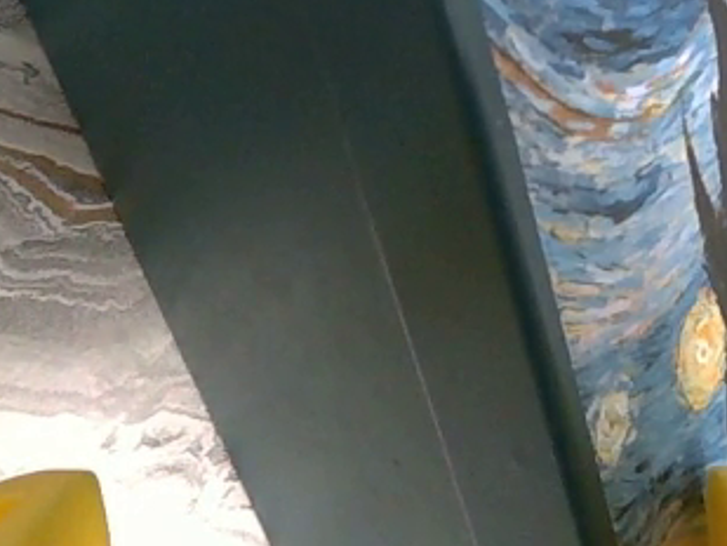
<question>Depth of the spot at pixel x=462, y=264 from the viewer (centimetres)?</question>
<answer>7 cm or so.</answer>
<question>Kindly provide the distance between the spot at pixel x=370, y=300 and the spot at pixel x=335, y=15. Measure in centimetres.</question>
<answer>The distance is about 3 cm.</answer>
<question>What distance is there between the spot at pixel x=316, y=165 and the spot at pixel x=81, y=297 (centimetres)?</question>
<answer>Estimated: 6 cm.</answer>
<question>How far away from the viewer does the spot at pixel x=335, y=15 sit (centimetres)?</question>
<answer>The camera is 7 cm from the spot at pixel x=335, y=15.</answer>
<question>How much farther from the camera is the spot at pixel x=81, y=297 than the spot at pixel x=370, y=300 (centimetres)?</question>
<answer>It's 4 cm farther away.</answer>
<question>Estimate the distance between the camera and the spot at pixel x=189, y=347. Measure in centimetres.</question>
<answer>I'd estimate 13 cm.</answer>
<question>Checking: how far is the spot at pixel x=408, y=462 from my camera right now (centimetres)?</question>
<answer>It's 10 cm away.</answer>
